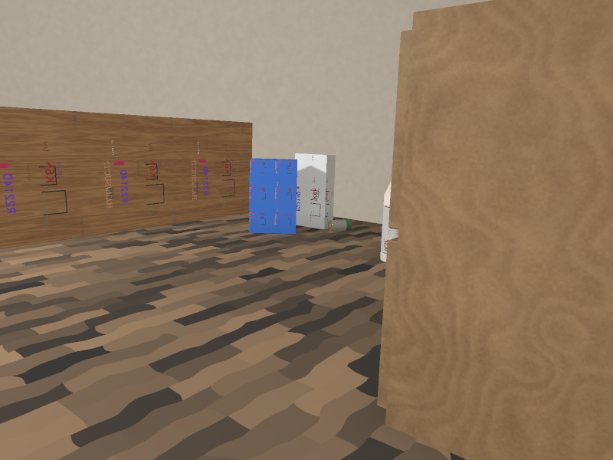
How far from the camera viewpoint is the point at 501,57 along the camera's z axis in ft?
0.83

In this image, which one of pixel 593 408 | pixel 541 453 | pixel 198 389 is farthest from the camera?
pixel 198 389

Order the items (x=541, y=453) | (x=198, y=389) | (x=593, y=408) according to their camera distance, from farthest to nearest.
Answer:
(x=198, y=389), (x=541, y=453), (x=593, y=408)

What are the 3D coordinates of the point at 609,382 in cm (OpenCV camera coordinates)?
(16.5, 8.3, 24.5)

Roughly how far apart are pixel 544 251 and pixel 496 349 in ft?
0.22

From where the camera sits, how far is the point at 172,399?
0.36 meters

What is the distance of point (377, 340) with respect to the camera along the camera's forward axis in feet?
1.56

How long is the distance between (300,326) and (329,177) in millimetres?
590

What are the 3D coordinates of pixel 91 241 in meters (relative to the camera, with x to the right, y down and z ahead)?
(-0.424, 0.022, 0.886)

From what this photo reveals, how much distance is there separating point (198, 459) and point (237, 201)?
45.76 inches

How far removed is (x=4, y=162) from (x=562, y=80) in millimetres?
1012

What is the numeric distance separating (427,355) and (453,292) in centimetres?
5.0

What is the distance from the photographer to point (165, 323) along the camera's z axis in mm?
505

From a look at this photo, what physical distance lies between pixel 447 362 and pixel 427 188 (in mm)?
116

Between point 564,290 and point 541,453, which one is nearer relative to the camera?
point 564,290

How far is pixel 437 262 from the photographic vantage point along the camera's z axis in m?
0.29

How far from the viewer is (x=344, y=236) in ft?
3.26

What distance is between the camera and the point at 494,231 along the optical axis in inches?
10.59

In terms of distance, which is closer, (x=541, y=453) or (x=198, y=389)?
(x=541, y=453)

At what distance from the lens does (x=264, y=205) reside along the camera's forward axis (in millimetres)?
987

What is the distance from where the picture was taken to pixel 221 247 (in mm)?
865

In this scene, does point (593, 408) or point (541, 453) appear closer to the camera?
point (593, 408)

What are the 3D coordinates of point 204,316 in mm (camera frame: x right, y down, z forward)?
(-121, 102, 529)
